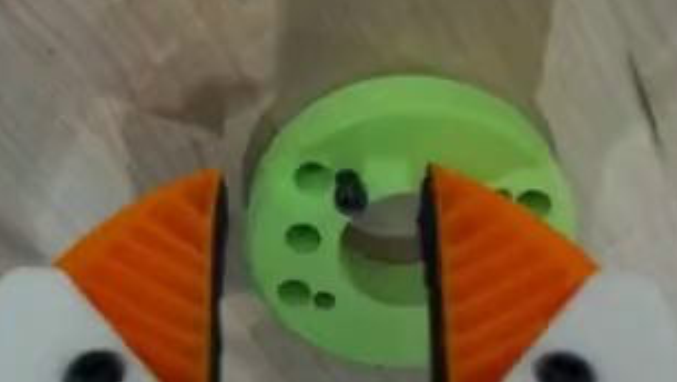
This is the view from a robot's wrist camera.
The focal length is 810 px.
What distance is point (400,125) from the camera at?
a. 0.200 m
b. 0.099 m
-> a
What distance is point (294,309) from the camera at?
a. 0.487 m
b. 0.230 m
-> b
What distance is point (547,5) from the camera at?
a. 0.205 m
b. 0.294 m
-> a
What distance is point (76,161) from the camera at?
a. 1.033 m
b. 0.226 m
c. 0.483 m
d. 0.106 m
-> b
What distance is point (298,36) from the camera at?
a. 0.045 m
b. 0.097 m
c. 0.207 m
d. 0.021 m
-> c
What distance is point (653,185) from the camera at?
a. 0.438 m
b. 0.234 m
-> b
